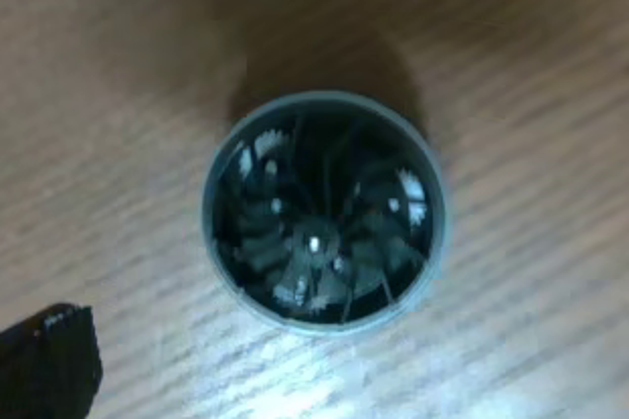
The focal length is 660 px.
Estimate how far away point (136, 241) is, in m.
0.160
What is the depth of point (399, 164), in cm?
13.3
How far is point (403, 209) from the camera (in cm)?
13.3
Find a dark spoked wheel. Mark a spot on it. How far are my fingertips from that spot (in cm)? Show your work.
Where the fingertips would meet: at (368, 364), depth ≈ 9.5 cm
Dark spoked wheel: at (324, 209), depth ≈ 13.3 cm
Ahead = object depth - fingertip depth = 13.3 - 9.5 = 3.8 cm
Right of the fingertips ≈ -0.9 cm
Down from the fingertips ≈ -1.7 cm
Straight-line distance = √(ahead² + right² + down²) = √(3.8² + (-0.9)² + (-1.7)²) = 4.3 cm
